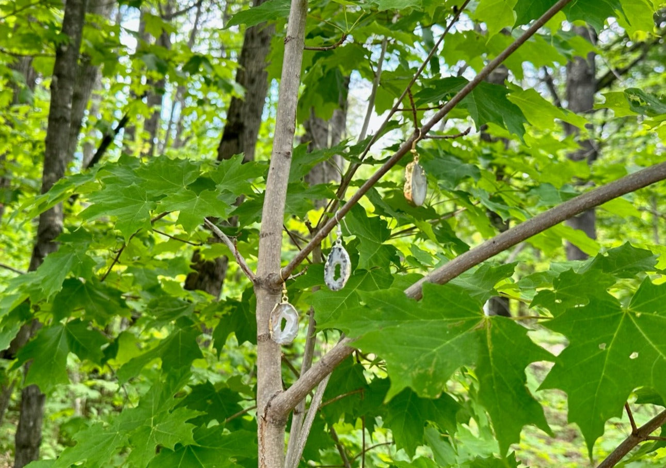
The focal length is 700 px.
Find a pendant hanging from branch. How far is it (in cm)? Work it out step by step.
Position in the image: (415, 179)
Endpoints: (413, 140), (416, 206)
Span in pixels = √((416 − 413)² + (206 − 140)²) = 66 px
Real span ≈ 4.8 cm
Distance = focal length × real span / span in pixels = 700 × 4.8 / 66 = 50.9 cm
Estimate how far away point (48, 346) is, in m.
0.766
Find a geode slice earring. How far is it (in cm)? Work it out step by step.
Position in the image: (337, 262)
Endpoints: (335, 290), (337, 215)
Span in pixels = √((337 − 335)² + (290 − 215)²) = 75 px
Real span ≈ 5.4 cm
Distance = focal length × real span / span in pixels = 700 × 5.4 / 75 = 50.4 cm
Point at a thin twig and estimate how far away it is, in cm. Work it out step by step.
Position in the image: (231, 248)
Endpoints: (206, 218), (255, 279)
Span in pixels = √((255 − 206)² + (279 − 218)²) = 78 px
Real span ≈ 6.0 cm
Distance = focal length × real span / span in pixels = 700 × 6.0 / 78 = 53.8 cm
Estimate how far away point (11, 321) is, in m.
0.770
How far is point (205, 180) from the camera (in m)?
0.604
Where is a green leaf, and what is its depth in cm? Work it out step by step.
Position in the image: (418, 334)
Endpoints: (335, 325), (478, 339)
Span in pixels = √((478 − 335)² + (339 − 325)²) = 144 px
Real span ≈ 8.2 cm
Distance = focal length × real span / span in pixels = 700 × 8.2 / 144 = 39.9 cm
